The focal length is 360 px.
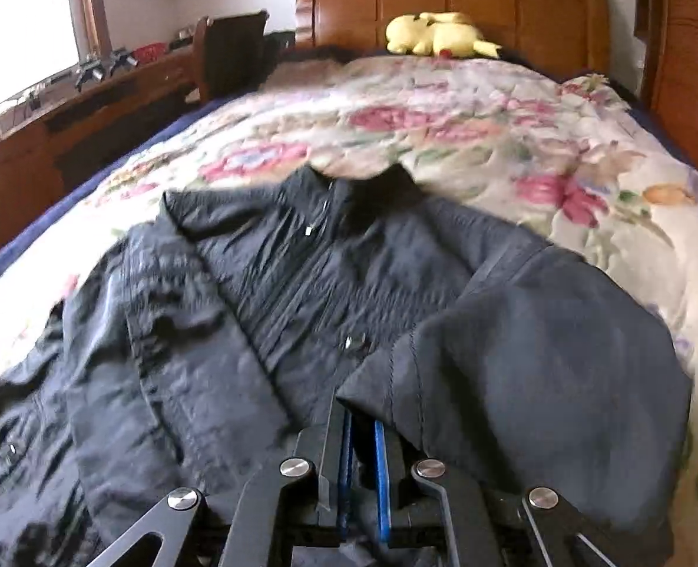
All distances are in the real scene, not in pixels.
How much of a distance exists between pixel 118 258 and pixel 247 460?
11.79 inches

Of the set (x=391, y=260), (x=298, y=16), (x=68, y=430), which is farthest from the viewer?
(x=298, y=16)

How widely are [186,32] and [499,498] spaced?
2.370m

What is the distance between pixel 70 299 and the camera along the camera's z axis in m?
0.314

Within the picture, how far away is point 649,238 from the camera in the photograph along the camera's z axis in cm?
31.8

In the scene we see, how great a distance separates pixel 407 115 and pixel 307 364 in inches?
27.56

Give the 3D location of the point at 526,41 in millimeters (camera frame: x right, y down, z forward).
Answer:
(725, -1033, 1132)

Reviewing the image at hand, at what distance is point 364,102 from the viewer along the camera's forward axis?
2.882 ft

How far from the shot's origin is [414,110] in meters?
0.794

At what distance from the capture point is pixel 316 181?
0.447m

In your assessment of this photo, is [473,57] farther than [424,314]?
Yes

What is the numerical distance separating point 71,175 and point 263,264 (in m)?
1.253

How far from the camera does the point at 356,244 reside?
0.350 metres

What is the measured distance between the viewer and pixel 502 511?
2.28 inches

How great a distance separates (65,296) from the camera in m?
0.359

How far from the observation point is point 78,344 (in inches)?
10.70

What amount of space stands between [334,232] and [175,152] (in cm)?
57.6

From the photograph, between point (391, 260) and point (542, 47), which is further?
point (542, 47)

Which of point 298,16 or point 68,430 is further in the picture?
point 298,16

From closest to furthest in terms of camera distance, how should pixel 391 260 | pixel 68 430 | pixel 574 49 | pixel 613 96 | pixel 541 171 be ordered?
pixel 68 430 → pixel 391 260 → pixel 541 171 → pixel 613 96 → pixel 574 49

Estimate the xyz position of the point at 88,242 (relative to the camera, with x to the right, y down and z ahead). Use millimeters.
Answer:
(-409, -70, 459)

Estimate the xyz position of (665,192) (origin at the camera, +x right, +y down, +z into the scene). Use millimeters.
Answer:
(434, -136, 345)

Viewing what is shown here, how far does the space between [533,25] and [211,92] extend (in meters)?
1.310
